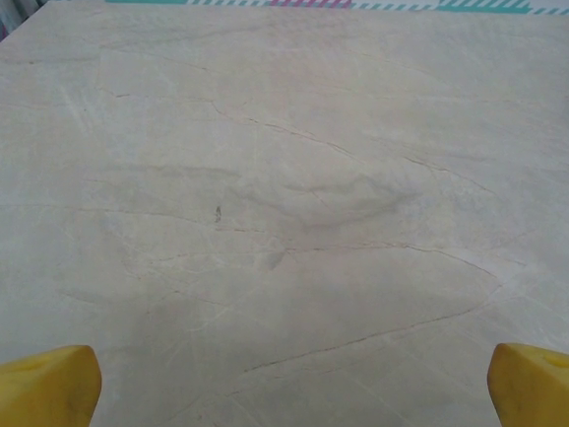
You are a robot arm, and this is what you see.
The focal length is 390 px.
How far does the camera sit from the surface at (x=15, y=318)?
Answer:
16.4 cm
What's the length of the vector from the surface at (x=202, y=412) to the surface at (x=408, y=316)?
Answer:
9.0 cm
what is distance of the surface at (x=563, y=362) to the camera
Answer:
7.7 cm
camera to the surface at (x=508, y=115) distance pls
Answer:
25.2 cm
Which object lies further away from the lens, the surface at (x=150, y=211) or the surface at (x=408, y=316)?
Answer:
the surface at (x=150, y=211)
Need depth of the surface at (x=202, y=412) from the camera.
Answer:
13.8 cm
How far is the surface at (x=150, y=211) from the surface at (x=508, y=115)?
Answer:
23.2 cm
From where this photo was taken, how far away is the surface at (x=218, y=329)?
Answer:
15.9 cm
